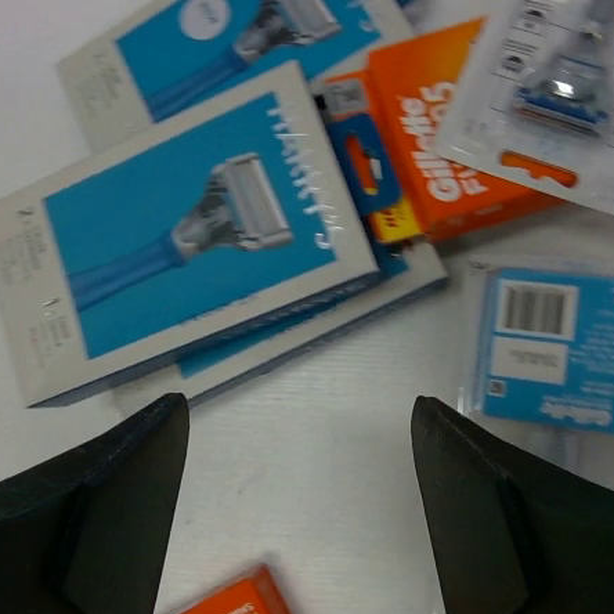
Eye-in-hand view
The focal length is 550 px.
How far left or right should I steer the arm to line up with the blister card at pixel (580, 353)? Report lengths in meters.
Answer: 0.128 meters to the right
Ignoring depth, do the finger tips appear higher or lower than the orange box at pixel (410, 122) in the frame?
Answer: lower
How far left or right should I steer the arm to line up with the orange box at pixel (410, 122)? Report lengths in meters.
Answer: 0.056 meters to the right
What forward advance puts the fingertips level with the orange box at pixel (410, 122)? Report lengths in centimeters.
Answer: 16.4 centimeters
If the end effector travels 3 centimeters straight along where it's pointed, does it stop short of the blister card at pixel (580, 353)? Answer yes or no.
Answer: yes
